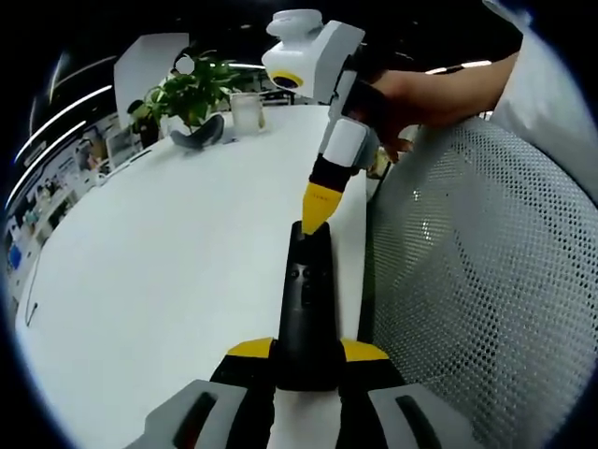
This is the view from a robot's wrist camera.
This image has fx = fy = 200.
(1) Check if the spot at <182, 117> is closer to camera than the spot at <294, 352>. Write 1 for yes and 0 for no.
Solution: 0
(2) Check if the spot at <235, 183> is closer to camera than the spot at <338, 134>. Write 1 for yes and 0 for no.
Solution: 0
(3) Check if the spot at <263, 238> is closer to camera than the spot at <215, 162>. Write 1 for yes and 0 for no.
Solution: 1
